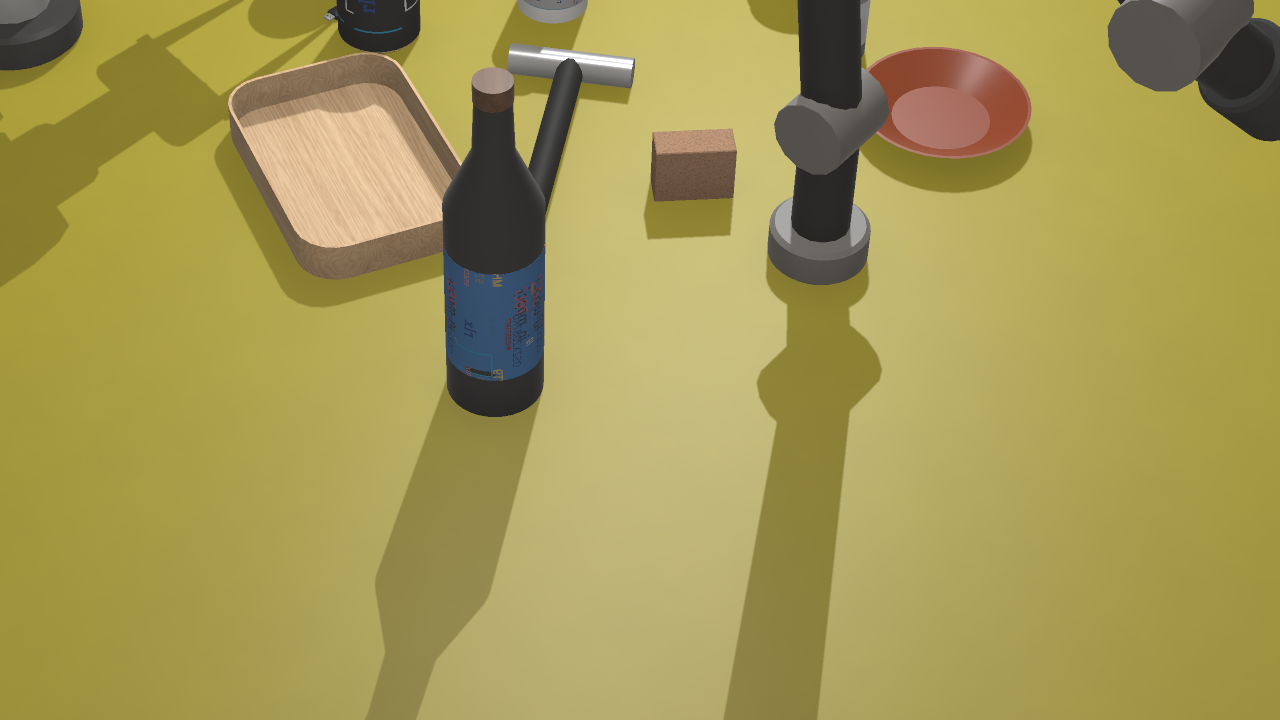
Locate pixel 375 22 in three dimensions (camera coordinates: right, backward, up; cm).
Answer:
(-23.4, -232.2, 29.8)

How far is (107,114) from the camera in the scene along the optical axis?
2279 mm

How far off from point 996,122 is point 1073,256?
0.17m

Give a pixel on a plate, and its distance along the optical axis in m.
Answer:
(950, 102), 2.323 m

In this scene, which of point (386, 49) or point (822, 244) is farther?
point (386, 49)

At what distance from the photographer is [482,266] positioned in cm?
192.5

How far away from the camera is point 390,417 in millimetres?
2031

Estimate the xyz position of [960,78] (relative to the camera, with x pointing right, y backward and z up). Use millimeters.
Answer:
(285, -2340, 250)

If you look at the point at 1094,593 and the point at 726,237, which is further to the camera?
the point at 726,237

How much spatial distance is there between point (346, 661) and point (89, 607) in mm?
193

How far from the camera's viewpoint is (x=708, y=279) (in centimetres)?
215.5

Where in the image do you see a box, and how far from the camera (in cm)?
(693, 165), 219.7 cm

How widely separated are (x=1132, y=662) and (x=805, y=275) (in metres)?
0.44

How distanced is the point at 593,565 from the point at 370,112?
0.55 meters

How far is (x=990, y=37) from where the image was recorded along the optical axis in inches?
94.45

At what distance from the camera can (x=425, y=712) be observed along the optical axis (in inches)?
72.01

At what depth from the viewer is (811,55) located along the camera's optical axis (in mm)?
2019

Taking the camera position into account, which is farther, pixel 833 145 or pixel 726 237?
pixel 726 237

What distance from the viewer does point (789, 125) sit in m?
2.06
